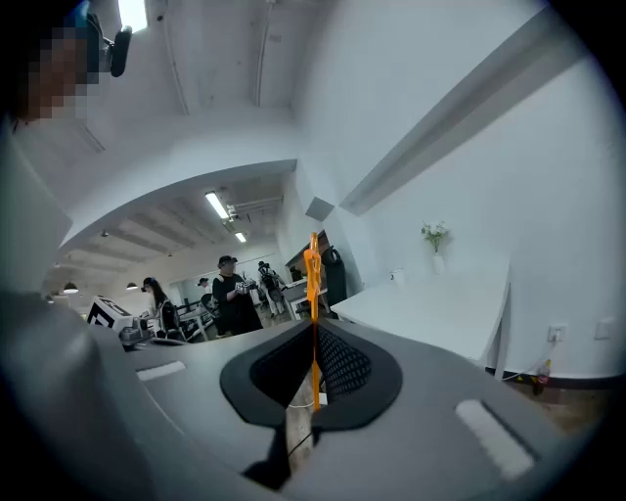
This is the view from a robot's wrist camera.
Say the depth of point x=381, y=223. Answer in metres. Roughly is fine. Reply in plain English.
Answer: The camera's distance to point x=381, y=223 comes out to 1.1 m.
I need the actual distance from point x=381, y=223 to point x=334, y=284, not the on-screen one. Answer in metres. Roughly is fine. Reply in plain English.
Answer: From point x=381, y=223 to point x=334, y=284 it is 0.7 m.
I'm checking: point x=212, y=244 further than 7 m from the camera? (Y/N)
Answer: N.
